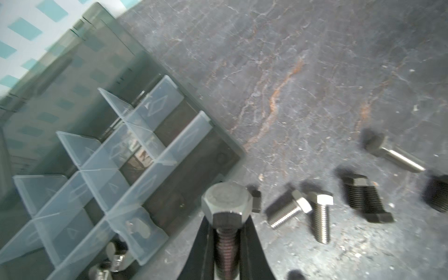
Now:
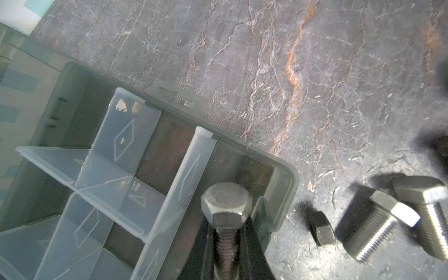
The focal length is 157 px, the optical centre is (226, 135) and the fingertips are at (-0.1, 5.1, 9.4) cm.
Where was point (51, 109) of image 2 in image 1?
[122, 73]
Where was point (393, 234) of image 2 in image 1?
[299, 221]
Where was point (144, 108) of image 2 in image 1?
[175, 91]
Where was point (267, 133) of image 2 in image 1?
[245, 134]
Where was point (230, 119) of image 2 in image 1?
[225, 118]
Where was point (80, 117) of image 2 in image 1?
[133, 83]
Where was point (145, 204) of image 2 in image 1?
[156, 147]
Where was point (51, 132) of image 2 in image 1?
[116, 86]
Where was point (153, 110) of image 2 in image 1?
[180, 94]
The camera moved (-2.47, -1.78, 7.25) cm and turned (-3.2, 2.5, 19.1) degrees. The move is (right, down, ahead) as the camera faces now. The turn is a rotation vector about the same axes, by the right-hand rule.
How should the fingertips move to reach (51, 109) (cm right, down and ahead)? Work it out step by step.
In image 1: (122, 73)
Lens distortion: small
Without the rotation = (122, 73) rotated by (3.2, -2.5, -19.1) degrees = (93, 102)
Shift in x = 93 - 51 = 42 px
Pixels from centre = 93 - 226 = -133 px
Depth = (focal length * move right - pixels from centre * move ahead) / shift = (157 * (-2.47) - (-133) * 7.25) / 42 = (-387.79 - (-964.25)) / 42 = 576.46 / 42 = 13.7 cm
Right of the camera = (x - centre x) * depth / focal length = (51 - 226) * 13.7 / 157 = -15.3 cm
Down from the camera = (y - centre y) * depth / focal length = (109 - 135) * 13.7 / 157 = -2.3 cm
Offset = (right, down, depth) - fingertips = (-15.3, -2.3, 13.7) - (-0.1, 5.1, 9.4) = (-15.2, -7.4, 4.3) cm
If I closed now, would that point be between the fingertips? no
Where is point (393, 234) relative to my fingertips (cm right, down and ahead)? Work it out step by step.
In image 1: (299, 221)
Lens distortion: small
Without the rotation = (299, 221) rotated by (3.2, -2.5, -19.1) degrees = (311, 182)
Shift in x = 311 - 393 = -82 px
Pixels from centre = 311 - 226 = 85 px
Depth = (focal length * move right - pixels from centre * move ahead) / shift = (157 * (-2.47) - 85 * 7.25) / (-82) = (-387.79 - 616.25) / (-82) = -1004.04 / (-82) = 12.2 cm
Right of the camera ~ 13.0 cm
Down from the camera ~ 7.2 cm
Offset = (right, down, depth) - fingertips = (13.0, 7.2, 12.2) - (-0.1, 5.1, 9.4) = (13.1, 2.1, 2.8) cm
If I closed now, would that point be between the fingertips? no
